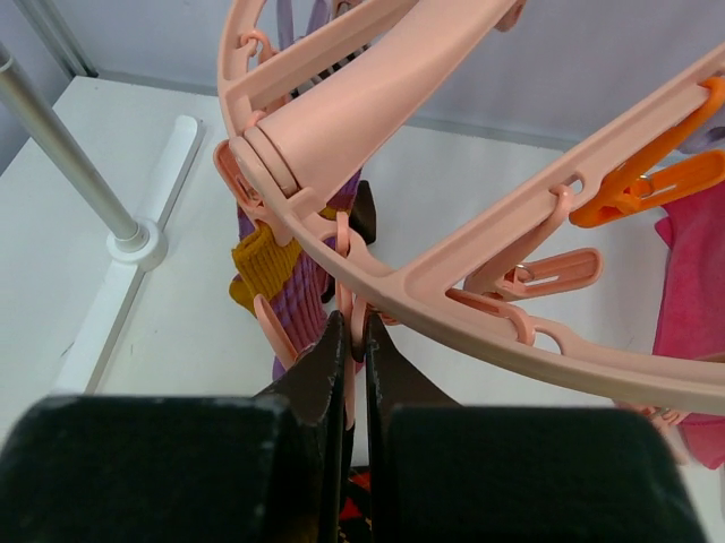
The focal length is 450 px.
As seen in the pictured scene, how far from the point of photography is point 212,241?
0.503 m

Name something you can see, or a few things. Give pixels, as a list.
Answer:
- purple-and-yellow sock (297, 296)
- round pink hanger (374, 79)
- clip (344, 299)

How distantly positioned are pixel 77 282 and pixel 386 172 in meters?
0.372

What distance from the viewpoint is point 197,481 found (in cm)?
3.0

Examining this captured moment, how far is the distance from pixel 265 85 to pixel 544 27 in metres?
0.428

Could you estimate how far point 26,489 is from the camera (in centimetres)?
3.0

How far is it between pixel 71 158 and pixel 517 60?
459 millimetres

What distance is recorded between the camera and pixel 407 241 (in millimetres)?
504

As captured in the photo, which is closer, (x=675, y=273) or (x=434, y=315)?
(x=434, y=315)

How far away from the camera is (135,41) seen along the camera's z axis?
1.925 feet

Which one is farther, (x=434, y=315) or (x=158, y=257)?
(x=158, y=257)

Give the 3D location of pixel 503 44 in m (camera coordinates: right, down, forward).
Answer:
(0.154, -0.251, 0.487)

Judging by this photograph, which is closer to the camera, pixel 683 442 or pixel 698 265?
pixel 683 442

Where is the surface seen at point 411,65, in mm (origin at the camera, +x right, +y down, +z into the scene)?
(15, -67, 143)

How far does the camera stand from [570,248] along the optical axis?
49.9 centimetres

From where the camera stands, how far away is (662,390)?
88mm

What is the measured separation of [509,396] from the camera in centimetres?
42.8

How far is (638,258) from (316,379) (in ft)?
1.694
